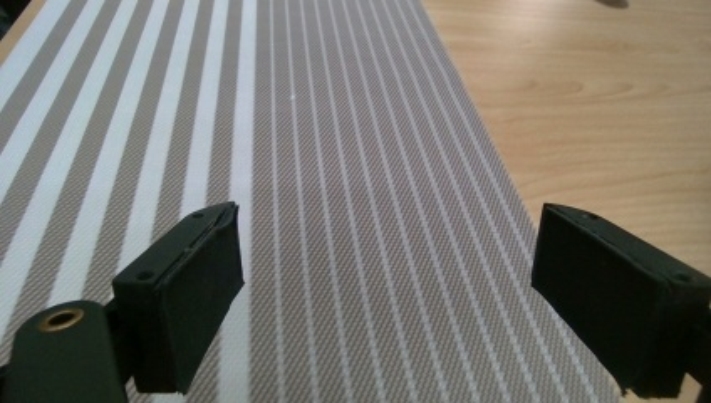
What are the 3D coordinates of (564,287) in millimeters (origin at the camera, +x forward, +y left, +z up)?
(87, -50, -21)

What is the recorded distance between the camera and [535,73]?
0.973 feet

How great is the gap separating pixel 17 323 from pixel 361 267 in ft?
0.453

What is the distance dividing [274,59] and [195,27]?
68 mm

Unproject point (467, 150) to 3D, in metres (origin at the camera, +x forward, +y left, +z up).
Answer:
(0.231, -0.071, 0.033)

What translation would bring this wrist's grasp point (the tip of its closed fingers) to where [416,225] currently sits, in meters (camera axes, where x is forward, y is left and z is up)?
(0.078, -0.022, -0.005)

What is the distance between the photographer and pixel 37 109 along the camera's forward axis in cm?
20.3

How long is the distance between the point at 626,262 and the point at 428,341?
102 mm

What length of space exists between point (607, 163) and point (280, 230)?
0.721ft

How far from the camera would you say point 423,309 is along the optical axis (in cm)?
16.5

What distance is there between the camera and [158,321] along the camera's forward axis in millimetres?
63

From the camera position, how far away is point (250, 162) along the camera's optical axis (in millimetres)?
202

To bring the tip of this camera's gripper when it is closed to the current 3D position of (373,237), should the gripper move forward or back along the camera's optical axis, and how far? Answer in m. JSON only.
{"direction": "forward", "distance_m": 0.070}

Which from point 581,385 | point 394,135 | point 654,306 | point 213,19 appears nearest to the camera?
point 654,306

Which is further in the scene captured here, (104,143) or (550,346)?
(104,143)

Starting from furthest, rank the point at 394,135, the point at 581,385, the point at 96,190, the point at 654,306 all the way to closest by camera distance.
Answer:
the point at 394,135 → the point at 96,190 → the point at 581,385 → the point at 654,306

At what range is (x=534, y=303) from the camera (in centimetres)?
17.4

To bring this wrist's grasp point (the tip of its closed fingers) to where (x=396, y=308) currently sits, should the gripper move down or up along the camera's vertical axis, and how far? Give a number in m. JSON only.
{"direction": "down", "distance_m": 0.040}

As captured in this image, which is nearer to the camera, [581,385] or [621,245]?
[621,245]

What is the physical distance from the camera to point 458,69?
0.930 ft

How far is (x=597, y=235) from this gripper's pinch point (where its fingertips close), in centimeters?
5.6

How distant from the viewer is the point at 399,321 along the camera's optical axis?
6.32 inches

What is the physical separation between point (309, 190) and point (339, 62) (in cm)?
12.0

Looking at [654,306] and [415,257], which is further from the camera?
[415,257]

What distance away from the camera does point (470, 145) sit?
234 millimetres

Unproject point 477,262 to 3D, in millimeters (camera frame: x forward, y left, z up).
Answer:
(183, -61, -31)
